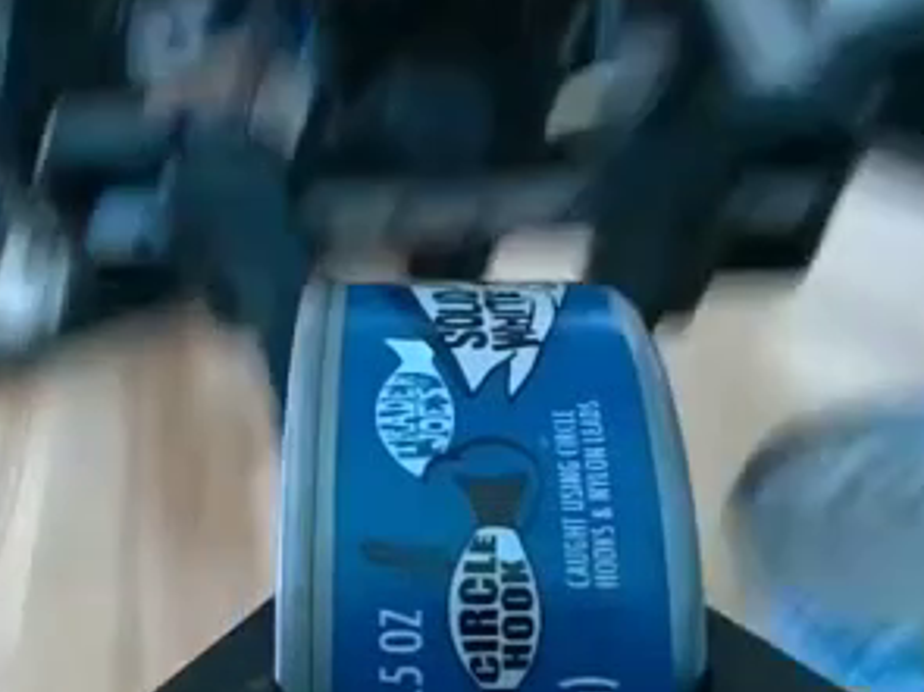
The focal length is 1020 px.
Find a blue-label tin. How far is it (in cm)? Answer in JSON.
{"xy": [490, 587], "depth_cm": 7.9}
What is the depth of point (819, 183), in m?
0.226
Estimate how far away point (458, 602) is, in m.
0.079
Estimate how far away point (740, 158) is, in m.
0.214
